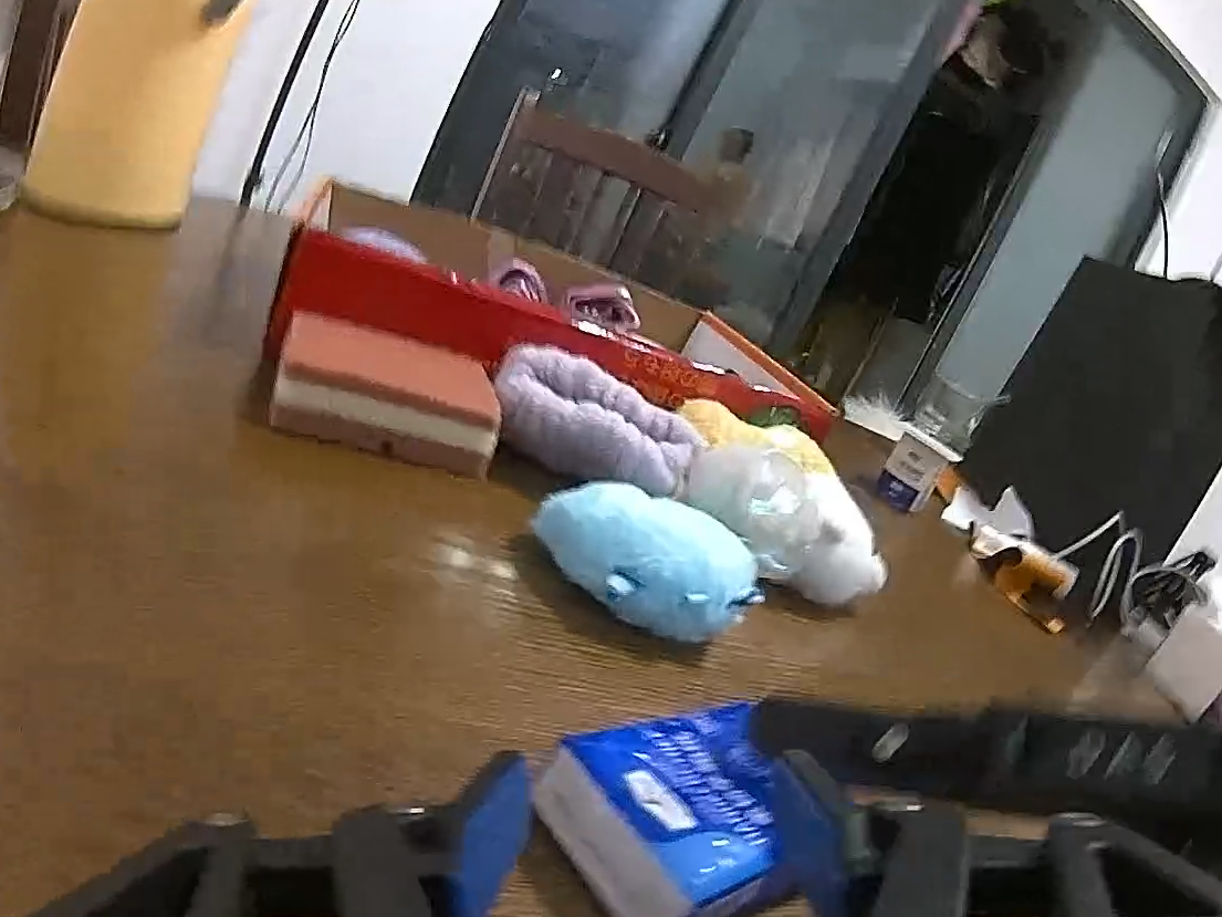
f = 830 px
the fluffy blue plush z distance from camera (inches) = 11.6
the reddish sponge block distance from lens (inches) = 12.6
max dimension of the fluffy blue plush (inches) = 3.4
